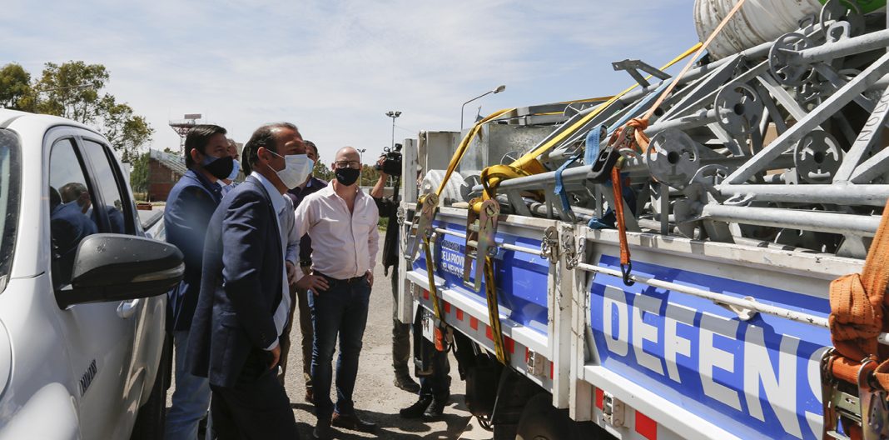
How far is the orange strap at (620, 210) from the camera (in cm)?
219.9
